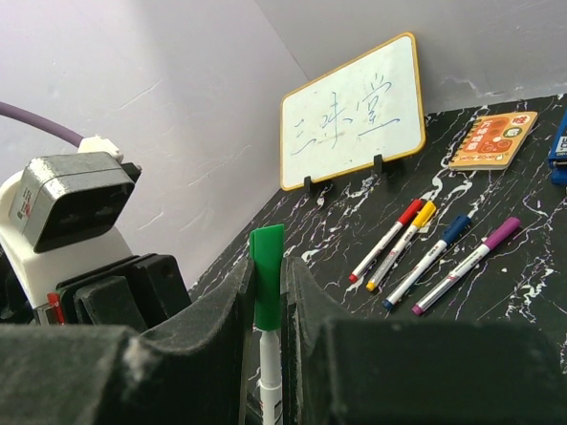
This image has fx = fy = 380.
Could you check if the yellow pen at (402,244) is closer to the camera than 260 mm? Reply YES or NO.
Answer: NO.
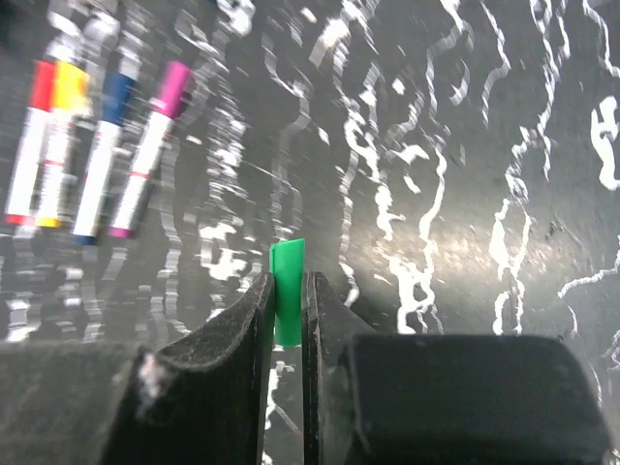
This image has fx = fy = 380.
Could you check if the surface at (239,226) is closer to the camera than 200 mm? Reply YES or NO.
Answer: NO.
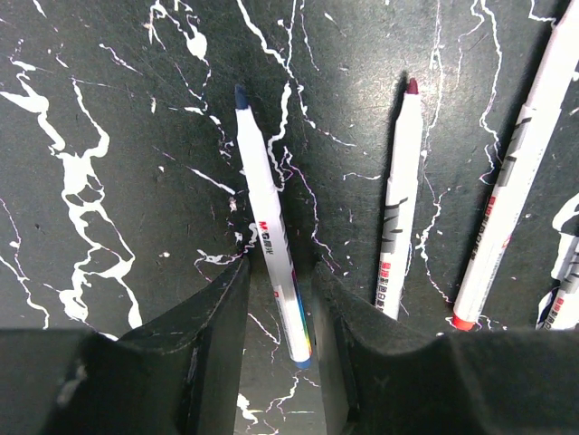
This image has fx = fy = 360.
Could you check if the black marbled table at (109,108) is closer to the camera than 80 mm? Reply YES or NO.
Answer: NO.
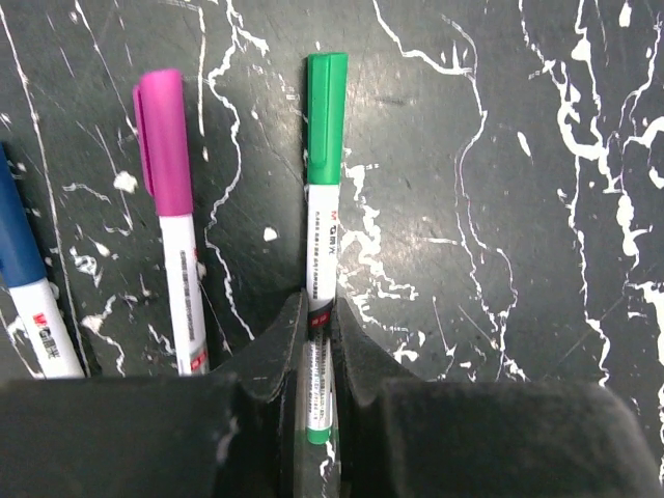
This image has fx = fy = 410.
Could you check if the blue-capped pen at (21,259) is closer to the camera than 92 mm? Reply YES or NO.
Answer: NO.
